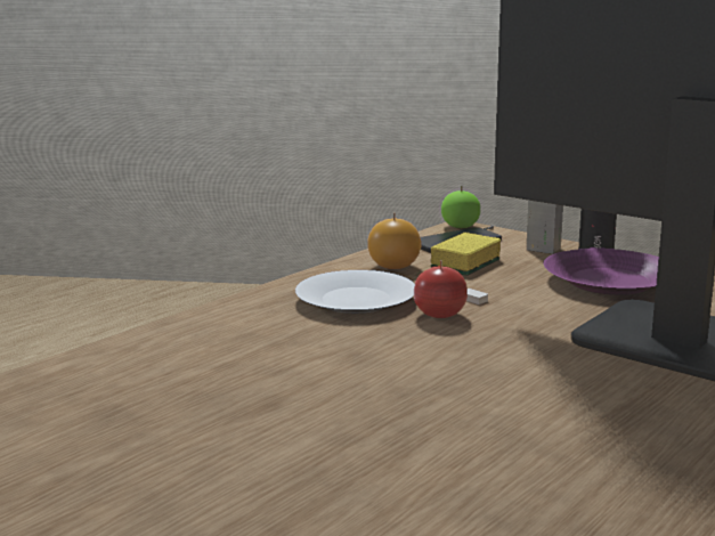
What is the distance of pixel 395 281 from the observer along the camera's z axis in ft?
4.074

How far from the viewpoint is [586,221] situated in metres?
1.372

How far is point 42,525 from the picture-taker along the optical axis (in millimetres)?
719

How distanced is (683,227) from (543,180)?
18.9 cm

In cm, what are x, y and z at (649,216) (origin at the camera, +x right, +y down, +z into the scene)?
(33.1, -5.9, 104.4)

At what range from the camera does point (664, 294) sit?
3.369ft

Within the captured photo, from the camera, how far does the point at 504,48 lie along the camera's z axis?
3.646 ft

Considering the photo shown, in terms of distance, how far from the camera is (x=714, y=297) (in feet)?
3.964

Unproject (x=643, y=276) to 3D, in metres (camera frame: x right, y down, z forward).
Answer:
(0.398, 0.012, 1.280)

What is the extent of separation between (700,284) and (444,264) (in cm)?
41.0

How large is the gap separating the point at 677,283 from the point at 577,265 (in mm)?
309

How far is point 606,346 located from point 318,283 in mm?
397

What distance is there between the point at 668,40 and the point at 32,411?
0.761 metres

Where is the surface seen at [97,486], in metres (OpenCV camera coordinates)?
(-0.217, 0.183, 0.773)

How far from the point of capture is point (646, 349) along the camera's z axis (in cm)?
101.6

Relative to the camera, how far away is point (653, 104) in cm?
101.0

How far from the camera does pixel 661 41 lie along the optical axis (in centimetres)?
98.8
